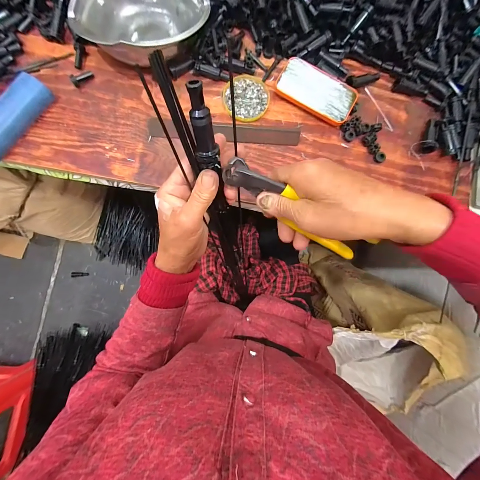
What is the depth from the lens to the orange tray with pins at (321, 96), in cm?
43.4
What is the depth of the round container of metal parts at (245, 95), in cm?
43.5
